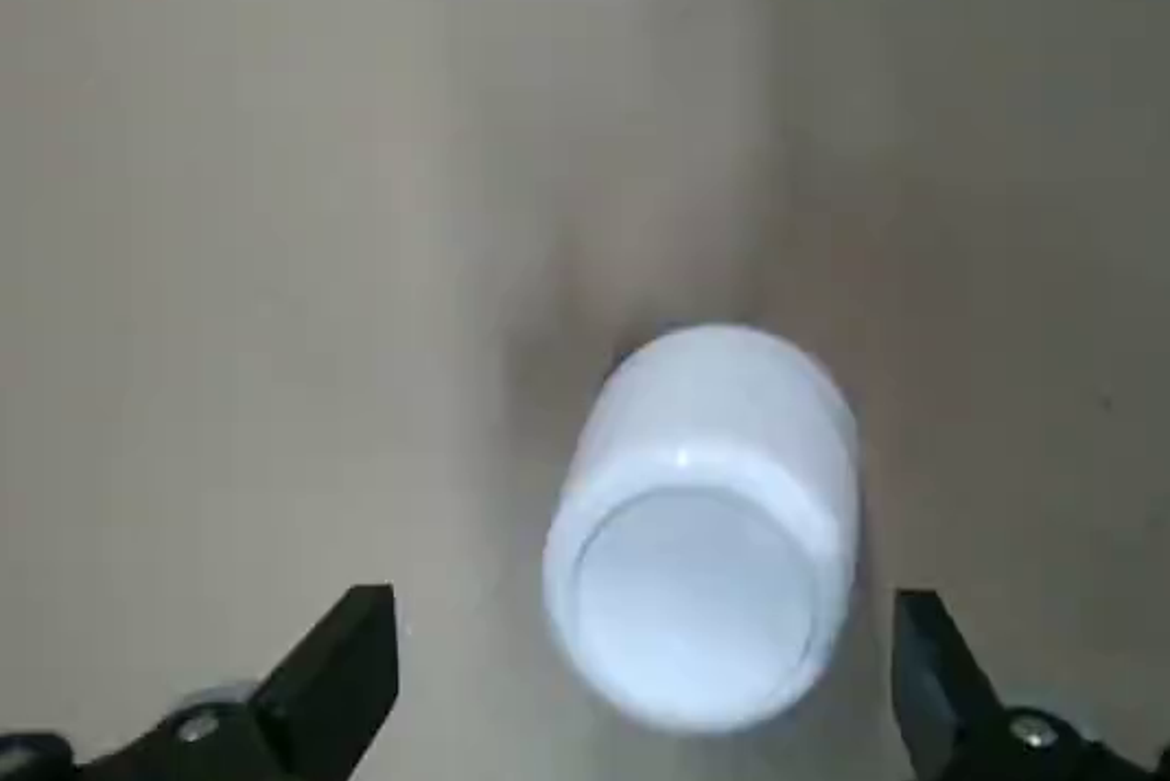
In the real world, how wide is the smooth pale cylindrical cup @ (x=707, y=519)? -> 5.4 cm
